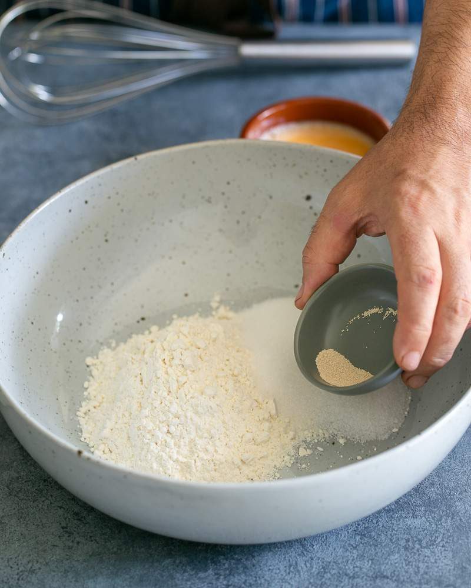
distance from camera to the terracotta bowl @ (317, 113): 0.75 m
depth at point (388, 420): 0.57 m
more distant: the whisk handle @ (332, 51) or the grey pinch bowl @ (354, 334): The whisk handle
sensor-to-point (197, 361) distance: 0.60 m
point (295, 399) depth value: 0.58 m
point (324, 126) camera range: 0.75 m
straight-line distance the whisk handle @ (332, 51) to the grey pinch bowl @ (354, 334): 0.35 m
